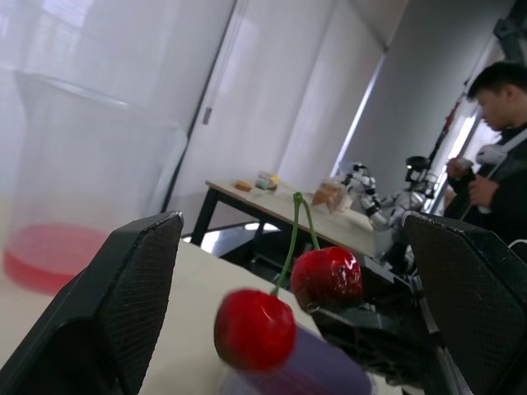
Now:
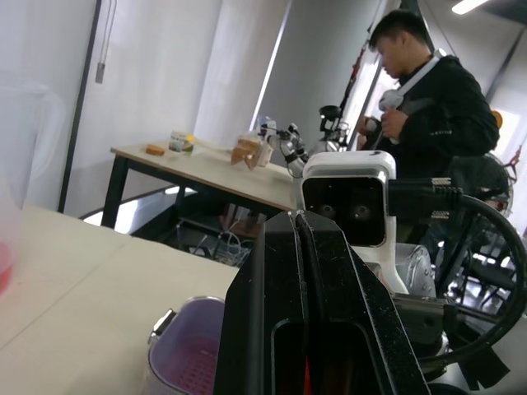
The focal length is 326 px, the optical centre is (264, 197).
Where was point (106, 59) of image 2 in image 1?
[214, 105]
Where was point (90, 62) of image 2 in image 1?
[200, 107]
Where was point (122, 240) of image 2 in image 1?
[211, 258]
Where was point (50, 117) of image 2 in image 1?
[177, 146]
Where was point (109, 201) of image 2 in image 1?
[198, 228]
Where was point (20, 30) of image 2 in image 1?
[155, 81]
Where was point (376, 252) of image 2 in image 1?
hidden
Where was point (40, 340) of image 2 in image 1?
hidden
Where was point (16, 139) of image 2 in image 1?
[154, 161]
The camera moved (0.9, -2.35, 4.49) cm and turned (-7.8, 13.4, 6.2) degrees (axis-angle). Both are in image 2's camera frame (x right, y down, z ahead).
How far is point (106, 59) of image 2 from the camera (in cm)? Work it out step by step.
In image 1: (214, 105)
Lens distortion: small
With the camera's turn undone = (214, 105) rotated by (7.8, -13.4, -6.2) degrees = (113, 57)
Parallax in x = 113 − 106 = 7 px, too small to triangulate
Depth by eye ≈ 123.0 cm
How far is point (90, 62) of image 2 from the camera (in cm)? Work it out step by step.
In image 1: (200, 107)
Lens distortion: small
With the camera's turn undone = (200, 107) rotated by (7.8, -13.4, -6.2) degrees = (96, 60)
Parallax in x = 96 − 90 = 6 px, too small to triangulate
Depth by eye ≈ 115.1 cm
